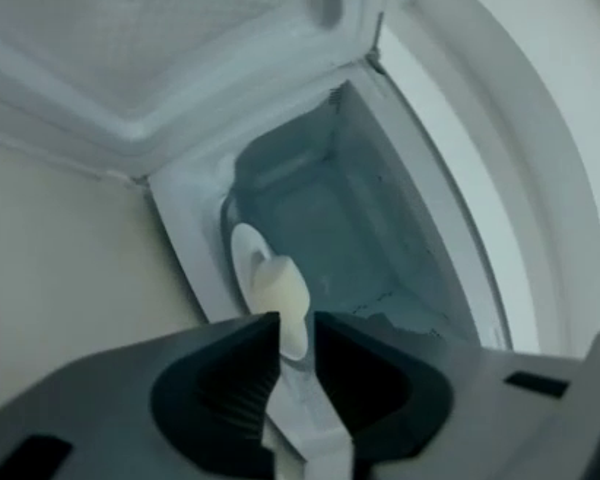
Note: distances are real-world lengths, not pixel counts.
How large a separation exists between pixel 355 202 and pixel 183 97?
0.327 m

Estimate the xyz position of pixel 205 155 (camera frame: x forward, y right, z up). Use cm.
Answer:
(17.1, -8.3, 7.1)

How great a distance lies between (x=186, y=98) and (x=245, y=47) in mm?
50

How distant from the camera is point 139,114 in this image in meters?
0.109

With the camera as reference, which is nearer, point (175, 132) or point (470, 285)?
point (175, 132)

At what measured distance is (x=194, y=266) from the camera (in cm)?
18.1

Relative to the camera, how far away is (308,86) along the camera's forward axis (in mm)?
149

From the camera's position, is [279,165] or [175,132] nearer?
[175,132]

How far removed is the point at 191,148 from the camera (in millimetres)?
156

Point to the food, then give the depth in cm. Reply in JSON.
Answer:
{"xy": [281, 288], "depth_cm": 20.1}

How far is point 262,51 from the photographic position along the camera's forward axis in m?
0.106

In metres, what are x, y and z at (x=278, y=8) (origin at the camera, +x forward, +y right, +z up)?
(0.082, -0.014, 0.129)

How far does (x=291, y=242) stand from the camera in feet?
1.356

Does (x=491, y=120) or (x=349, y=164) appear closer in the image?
(x=349, y=164)

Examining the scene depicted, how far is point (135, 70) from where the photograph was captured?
0.085 m

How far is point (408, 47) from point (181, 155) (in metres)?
0.597

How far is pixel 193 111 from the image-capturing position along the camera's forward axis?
12.3cm

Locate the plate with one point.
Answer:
(245, 253)

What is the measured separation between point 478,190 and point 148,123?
1.935 ft
